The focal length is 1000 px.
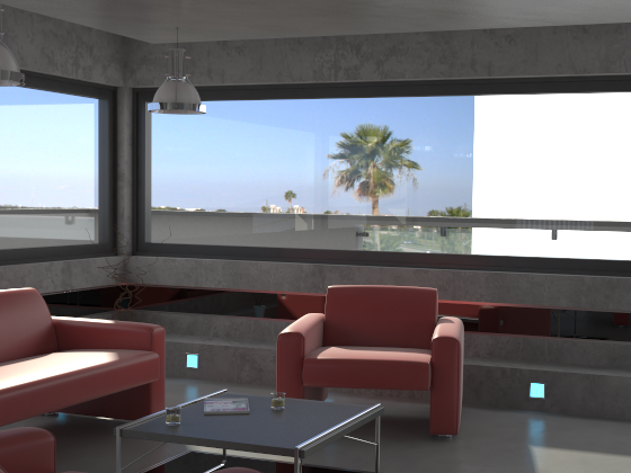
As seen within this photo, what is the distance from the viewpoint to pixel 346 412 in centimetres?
511

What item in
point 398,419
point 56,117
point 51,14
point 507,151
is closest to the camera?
point 51,14

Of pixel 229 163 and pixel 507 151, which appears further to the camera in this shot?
pixel 229 163

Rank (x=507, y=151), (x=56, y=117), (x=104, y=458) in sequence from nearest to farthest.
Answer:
1. (x=104, y=458)
2. (x=507, y=151)
3. (x=56, y=117)

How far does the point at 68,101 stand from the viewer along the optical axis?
850 centimetres

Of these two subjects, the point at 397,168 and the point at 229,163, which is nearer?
the point at 397,168

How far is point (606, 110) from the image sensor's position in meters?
7.42

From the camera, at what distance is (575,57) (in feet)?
24.0

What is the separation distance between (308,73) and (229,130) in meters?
0.96

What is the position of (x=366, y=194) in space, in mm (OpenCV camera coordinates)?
(425, -348, 8240)

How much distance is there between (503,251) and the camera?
7.78m

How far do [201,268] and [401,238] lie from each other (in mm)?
1801

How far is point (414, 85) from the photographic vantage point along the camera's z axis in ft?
26.1

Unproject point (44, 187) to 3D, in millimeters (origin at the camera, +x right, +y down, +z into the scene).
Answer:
(-2185, -394, 8254)

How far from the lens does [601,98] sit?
293 inches

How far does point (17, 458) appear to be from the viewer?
3559 mm

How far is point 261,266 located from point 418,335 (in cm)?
194

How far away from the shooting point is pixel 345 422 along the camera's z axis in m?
4.84

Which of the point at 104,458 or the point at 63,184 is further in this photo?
the point at 63,184

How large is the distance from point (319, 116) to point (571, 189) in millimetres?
2199

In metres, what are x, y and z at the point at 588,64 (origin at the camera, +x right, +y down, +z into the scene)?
(2.01, -1.27, 7.28)

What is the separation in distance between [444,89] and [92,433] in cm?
372

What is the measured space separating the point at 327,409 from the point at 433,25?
2.67 metres
